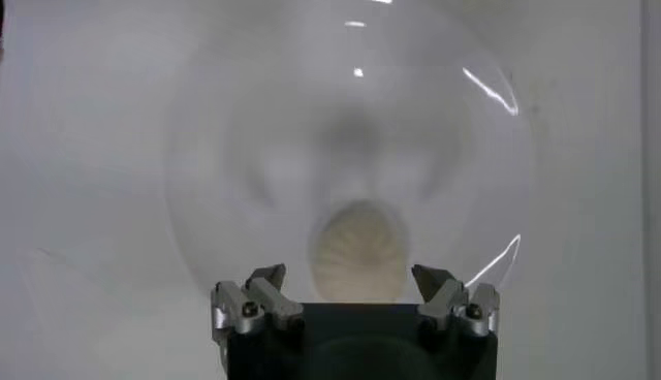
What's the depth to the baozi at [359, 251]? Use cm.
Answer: The camera is 29.9 cm from the baozi at [359, 251].
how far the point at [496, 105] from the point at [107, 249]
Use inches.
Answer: About 14.2 in.
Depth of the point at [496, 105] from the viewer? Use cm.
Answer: Estimated at 31.1 cm.
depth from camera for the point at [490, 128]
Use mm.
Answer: Around 314 mm.
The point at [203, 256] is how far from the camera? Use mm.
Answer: I'd say 277 mm.
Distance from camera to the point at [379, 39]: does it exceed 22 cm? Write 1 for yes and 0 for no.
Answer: 1
